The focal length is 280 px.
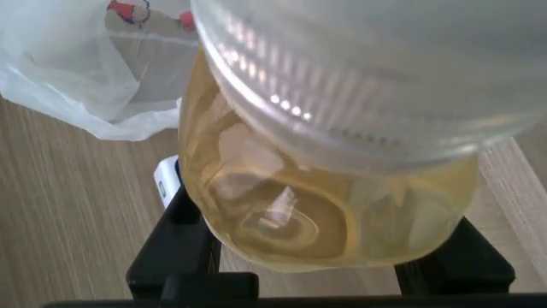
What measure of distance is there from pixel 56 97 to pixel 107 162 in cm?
8.3

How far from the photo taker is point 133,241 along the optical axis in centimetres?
29.2

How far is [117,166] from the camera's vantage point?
0.308 metres

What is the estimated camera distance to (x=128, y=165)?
31.3 cm

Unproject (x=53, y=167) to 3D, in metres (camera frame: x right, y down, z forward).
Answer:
(-0.223, 0.016, 0.282)

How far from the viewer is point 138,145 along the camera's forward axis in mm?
325

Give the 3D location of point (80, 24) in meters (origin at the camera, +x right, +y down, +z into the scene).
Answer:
(-0.215, -0.142, 0.311)

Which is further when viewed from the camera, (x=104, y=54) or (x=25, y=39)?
(x=104, y=54)

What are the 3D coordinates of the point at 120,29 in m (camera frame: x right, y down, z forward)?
(-0.197, -0.158, 0.359)

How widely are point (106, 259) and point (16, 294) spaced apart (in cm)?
6.9

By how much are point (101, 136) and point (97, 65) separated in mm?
102

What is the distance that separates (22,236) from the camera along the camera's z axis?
25.5cm

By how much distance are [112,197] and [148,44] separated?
0.207 metres

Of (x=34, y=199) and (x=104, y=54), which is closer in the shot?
(x=34, y=199)

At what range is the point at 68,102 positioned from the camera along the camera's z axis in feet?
0.819

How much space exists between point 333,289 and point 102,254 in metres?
0.263

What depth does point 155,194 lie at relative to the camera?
0.316m

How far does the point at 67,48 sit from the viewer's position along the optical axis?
29.9 cm

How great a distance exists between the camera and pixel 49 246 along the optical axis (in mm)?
261

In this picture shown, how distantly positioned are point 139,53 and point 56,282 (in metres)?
0.273
